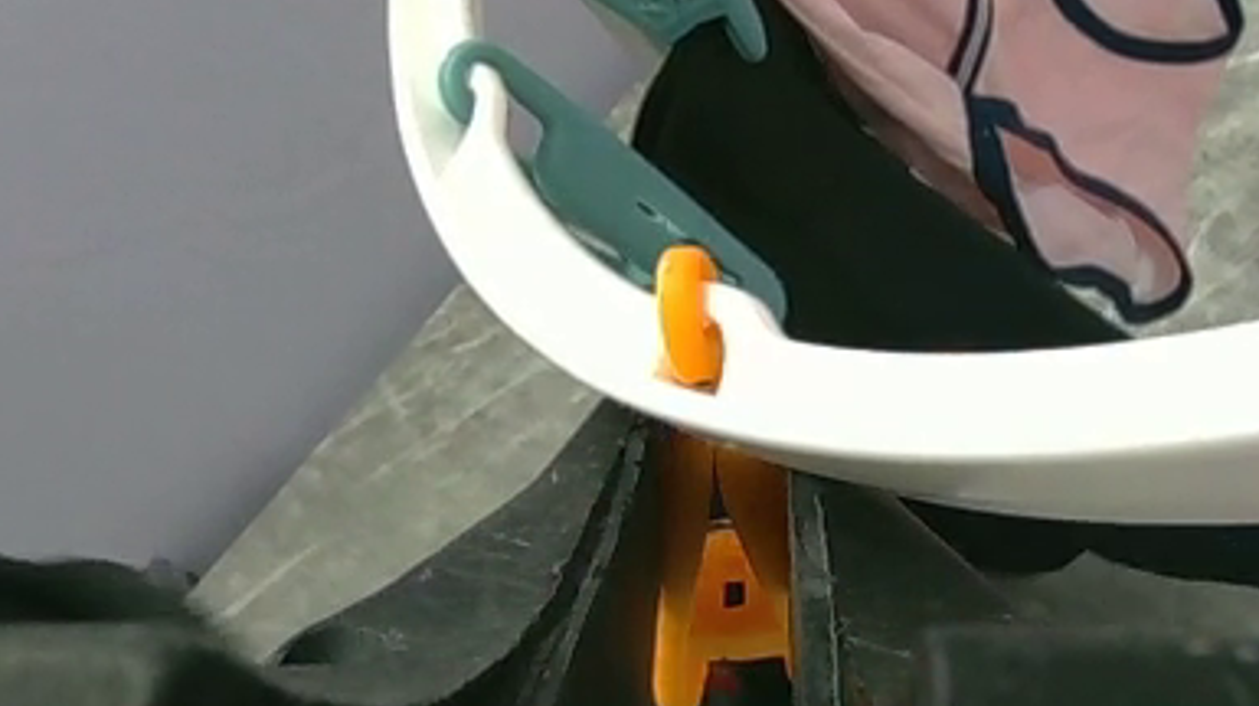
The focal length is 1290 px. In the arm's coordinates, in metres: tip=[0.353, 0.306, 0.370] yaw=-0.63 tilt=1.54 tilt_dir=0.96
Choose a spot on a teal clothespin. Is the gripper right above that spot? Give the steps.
Teal clothespin: pixel (593, 178)
Going straight down, the gripper lands at: (727, 411)
Error right in the picture ≈ -0.014 m
Error up in the picture ≈ 0.033 m
Picture right, in the arm's axes = (cos(yaw), sin(yaw)) = (cos(-0.63), sin(-0.63)) = (0.808, -0.589)
Picture up, in the arm's axes = (-sin(yaw), cos(yaw)) = (0.589, 0.808)
Move = error right · picture right + error up · picture up = -0.014 · (0.808, -0.589) + 0.033 · (0.589, 0.808) = (0.008, 0.035) m
New position = tip + move = (0.353, 0.306) + (0.008, 0.035) = (0.361, 0.341) m
Distance to move = √(0.008² + 0.035²) = 0.036 m
Lined up (within 0.02 m)? 0.036 ≥ 0.02, so no
